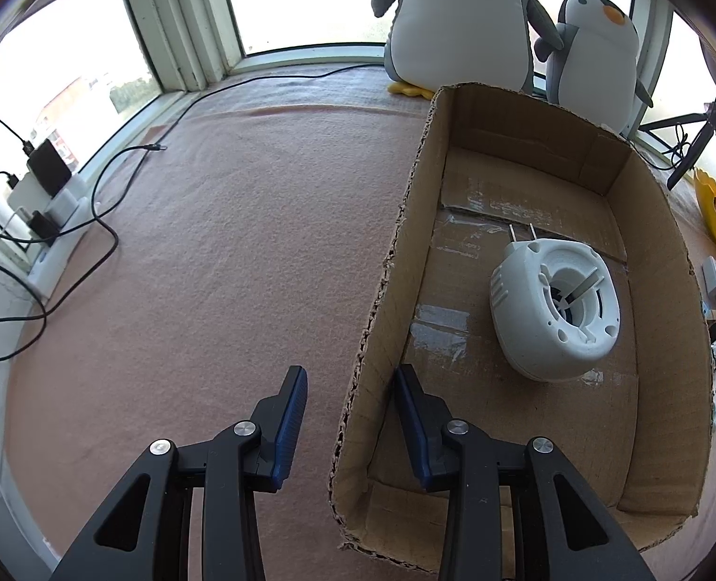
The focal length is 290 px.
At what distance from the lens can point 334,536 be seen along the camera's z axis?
9.8cm

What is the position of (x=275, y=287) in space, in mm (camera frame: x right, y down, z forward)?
(-47, -2, 162)

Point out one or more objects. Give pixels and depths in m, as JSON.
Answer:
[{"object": "pink blanket", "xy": [215, 267], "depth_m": 0.173}]

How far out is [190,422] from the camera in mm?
126

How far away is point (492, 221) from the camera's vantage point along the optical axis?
170 mm

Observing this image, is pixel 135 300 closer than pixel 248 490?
No

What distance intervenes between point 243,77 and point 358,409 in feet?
1.699

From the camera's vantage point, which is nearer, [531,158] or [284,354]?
[284,354]

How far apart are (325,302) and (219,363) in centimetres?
6.8

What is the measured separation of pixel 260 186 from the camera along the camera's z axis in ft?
0.677

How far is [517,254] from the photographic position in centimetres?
10.2

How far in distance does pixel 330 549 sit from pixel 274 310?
0.129 meters

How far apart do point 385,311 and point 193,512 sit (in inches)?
5.79

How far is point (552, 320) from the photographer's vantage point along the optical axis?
0.086m

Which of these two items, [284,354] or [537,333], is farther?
[284,354]

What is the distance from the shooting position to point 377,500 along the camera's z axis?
0.102m

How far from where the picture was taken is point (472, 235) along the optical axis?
167 millimetres

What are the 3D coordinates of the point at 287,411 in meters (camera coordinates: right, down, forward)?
(-0.023, 0.040, 0.088)
